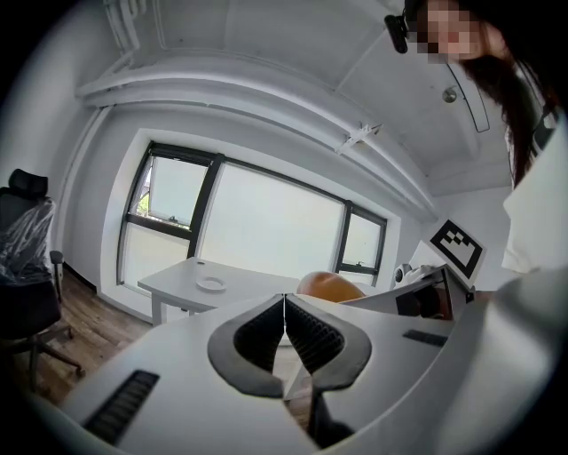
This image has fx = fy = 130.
estimated depth of the point at (235, 114) - 3.1 feet
depth of the point at (214, 163) - 4.0 feet
sensor-to-point at (375, 175) distance - 4.4 feet
camera depth of the point at (283, 235) - 4.9 feet
